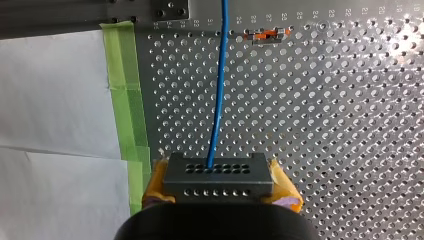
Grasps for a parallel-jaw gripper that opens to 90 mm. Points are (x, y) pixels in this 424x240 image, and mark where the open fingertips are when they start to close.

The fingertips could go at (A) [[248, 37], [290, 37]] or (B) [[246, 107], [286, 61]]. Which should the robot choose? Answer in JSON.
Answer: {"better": "A", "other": "misses"}

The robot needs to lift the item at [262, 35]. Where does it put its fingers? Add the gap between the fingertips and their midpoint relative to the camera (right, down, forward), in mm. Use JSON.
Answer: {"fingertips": [[268, 20], [270, 54]], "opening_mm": 33, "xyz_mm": [57, -93, 309]}

